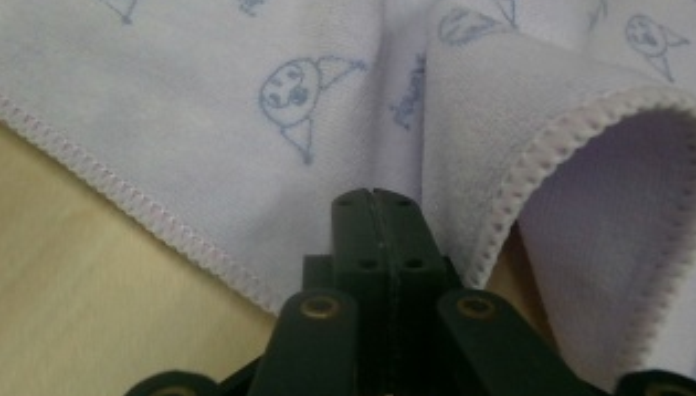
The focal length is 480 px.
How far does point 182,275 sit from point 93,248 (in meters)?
0.021

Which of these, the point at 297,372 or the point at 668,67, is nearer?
the point at 297,372

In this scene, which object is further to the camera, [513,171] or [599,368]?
[599,368]

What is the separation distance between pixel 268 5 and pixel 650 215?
0.371 ft

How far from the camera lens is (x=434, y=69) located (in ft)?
0.414

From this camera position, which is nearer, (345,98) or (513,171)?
(513,171)

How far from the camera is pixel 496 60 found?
0.101 metres

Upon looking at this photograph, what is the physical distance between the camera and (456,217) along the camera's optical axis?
0.098m

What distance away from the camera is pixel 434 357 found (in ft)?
0.246

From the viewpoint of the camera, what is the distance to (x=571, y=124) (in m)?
0.079

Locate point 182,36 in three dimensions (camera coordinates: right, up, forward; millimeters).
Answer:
(-46, 45, 131)

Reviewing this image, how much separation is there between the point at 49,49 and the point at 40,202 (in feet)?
0.142

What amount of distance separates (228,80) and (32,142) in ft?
0.167

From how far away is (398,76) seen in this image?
14.4 cm

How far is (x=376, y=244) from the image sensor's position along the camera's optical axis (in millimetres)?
85

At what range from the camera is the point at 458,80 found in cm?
10.9

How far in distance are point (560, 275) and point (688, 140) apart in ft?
0.157

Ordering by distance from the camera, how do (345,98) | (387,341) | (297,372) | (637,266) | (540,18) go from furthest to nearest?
(540,18) > (345,98) > (637,266) > (387,341) > (297,372)

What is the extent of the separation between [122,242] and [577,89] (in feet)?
0.330

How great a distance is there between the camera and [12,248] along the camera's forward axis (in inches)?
4.69

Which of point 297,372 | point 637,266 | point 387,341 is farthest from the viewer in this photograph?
point 637,266

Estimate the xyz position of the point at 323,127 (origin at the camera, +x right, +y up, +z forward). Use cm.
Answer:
(-0.6, 1.8, 12.4)

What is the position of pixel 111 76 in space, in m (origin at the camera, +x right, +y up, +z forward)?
(-0.063, 0.032, 0.123)
